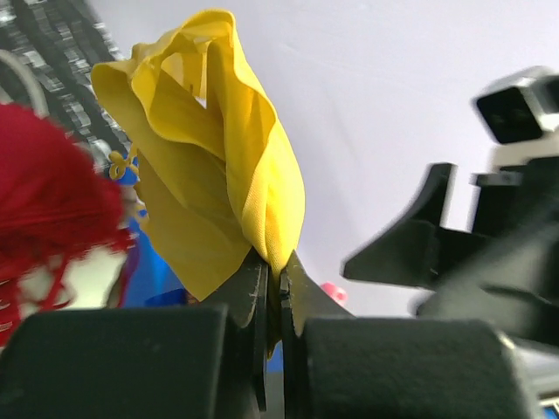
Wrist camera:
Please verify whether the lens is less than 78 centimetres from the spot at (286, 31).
yes

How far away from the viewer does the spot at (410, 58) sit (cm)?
The spot at (410, 58) sits about 48.6 centimetres away.

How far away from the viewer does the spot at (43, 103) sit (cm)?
Maybe 31.1 centimetres.

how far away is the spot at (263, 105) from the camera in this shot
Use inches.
Its depth is about 4.4 inches.

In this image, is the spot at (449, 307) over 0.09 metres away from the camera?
yes

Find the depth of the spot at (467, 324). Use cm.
Depth: 3.4 centimetres.

